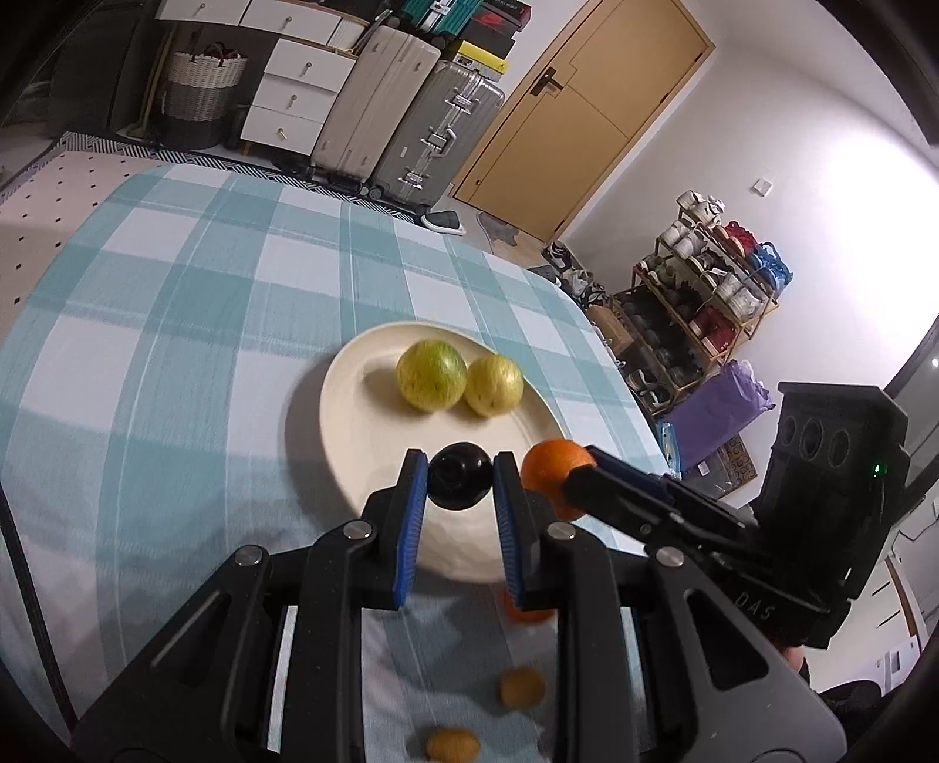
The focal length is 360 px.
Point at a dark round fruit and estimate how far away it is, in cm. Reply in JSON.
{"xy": [459, 483], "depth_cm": 12.6}
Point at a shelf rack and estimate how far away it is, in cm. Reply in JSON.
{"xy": [704, 292], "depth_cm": 144.6}
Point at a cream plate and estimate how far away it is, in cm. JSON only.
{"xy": [365, 434], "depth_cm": 22.3}
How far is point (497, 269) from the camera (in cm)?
52.0
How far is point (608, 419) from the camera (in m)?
0.418
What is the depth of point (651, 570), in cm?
6.5
